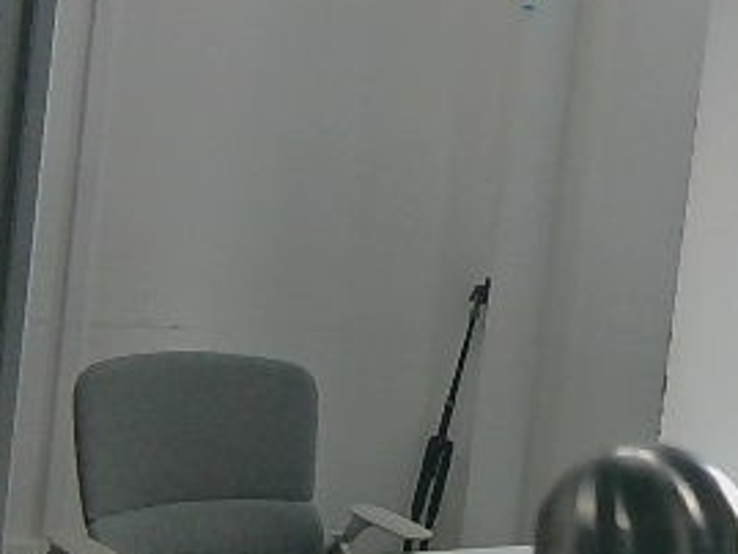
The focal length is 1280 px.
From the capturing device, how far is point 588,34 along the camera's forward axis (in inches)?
104.60

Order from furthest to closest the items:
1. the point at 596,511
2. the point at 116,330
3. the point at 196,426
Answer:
the point at 116,330
the point at 196,426
the point at 596,511

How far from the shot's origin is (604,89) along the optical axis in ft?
8.561

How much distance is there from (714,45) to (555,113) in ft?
1.298

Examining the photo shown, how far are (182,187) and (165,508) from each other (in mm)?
783

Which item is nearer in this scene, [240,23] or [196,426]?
[196,426]

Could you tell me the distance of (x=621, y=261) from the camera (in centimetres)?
254.5

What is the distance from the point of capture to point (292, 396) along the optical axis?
2.297m

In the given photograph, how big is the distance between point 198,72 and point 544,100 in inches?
28.14

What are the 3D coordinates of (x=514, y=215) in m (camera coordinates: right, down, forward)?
(0.309, -0.132, 2.713)

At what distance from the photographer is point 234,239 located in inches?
108.89

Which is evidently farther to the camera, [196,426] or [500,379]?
[500,379]

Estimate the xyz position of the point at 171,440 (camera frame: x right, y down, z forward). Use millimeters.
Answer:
(-321, 269, 2172)

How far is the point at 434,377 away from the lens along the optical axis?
119.09 inches

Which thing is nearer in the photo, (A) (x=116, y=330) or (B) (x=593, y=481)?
(B) (x=593, y=481)

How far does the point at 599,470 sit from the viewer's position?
11.4cm

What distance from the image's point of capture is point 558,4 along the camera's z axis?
265.8 cm

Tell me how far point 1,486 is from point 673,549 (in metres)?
0.554

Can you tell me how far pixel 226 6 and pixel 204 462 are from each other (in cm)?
100.6

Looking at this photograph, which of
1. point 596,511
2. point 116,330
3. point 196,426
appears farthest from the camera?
point 116,330

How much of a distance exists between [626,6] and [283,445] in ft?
3.678

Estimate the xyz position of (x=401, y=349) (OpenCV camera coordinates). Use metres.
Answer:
(0.077, 0.169, 2.980)

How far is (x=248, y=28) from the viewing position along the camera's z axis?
273.6 cm
